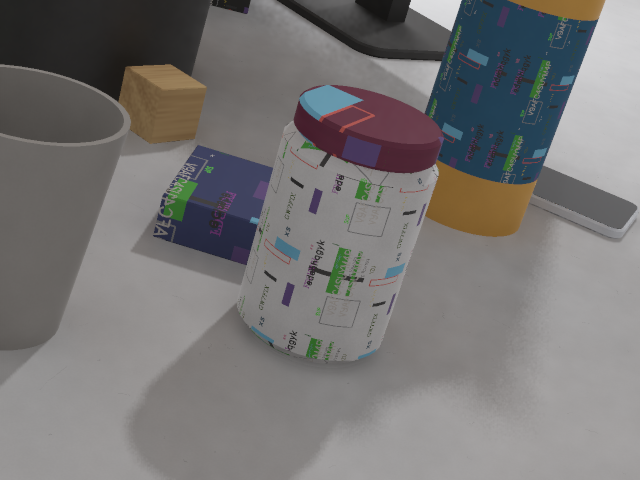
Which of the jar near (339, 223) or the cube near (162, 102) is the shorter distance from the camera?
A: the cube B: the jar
B

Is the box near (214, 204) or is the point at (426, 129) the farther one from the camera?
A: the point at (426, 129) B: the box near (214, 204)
B

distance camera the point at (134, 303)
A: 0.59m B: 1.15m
A

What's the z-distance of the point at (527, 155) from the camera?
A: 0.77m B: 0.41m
A

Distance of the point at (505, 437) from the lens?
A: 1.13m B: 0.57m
B

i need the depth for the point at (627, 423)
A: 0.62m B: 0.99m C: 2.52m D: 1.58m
A

